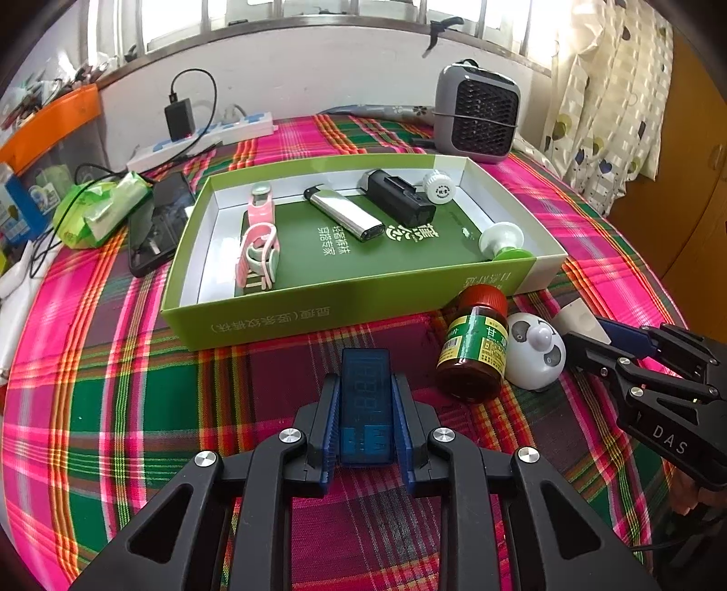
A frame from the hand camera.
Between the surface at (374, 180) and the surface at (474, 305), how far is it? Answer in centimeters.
13.8 cm
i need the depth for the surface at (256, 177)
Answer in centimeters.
20.1 cm
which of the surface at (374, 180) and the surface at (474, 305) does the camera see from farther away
the surface at (374, 180)
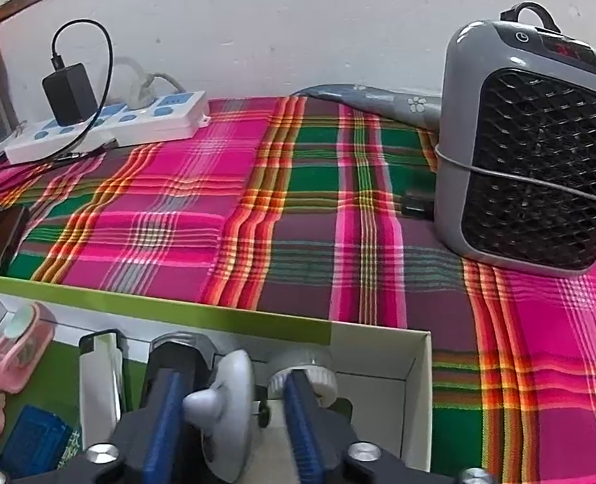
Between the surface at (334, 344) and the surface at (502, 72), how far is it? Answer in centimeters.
13.7 cm
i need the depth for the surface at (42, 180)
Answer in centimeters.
32.5 cm
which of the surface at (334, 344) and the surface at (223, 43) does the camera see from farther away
the surface at (223, 43)
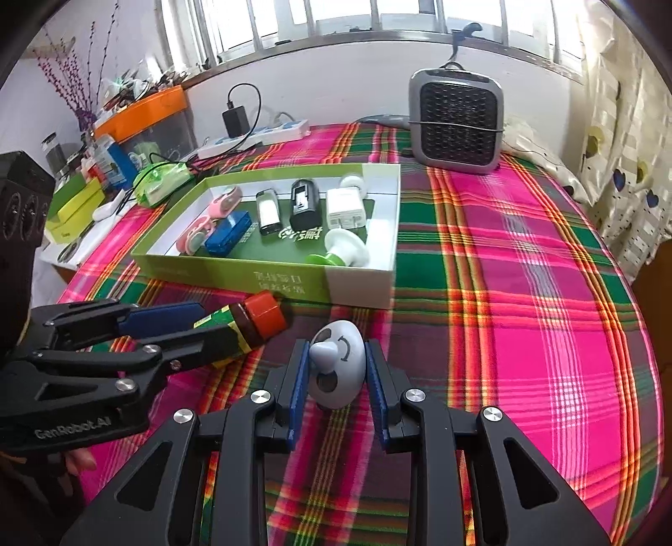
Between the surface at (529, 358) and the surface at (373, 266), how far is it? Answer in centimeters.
12.7 cm
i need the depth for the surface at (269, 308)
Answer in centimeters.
14.9 cm
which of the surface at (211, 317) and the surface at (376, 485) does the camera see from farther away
the surface at (211, 317)
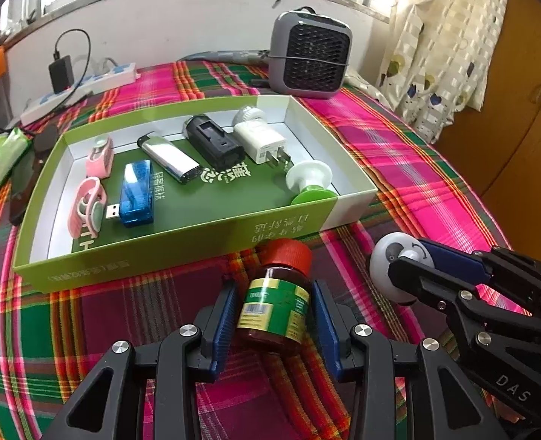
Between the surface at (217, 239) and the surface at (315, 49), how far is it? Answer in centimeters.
28.2 cm
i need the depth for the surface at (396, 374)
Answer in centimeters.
6.1 cm
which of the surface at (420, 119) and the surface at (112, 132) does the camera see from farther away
the surface at (420, 119)
